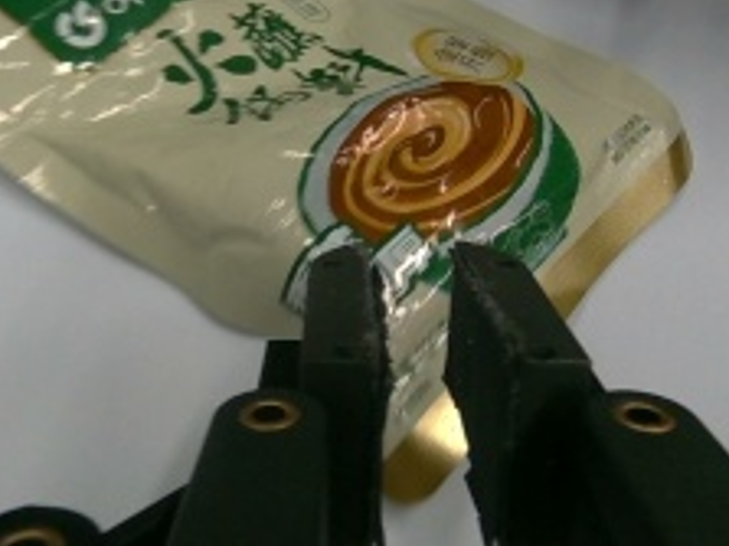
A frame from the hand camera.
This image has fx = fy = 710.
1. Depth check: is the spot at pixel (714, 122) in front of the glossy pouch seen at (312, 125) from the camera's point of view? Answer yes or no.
No
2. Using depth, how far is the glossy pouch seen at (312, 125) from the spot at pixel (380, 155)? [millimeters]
About 18 millimeters
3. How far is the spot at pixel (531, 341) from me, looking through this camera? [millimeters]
About 79 millimeters
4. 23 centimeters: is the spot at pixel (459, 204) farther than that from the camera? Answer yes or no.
No
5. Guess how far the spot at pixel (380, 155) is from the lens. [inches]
About 6.2 inches
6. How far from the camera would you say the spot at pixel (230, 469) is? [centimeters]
About 6.4 centimeters
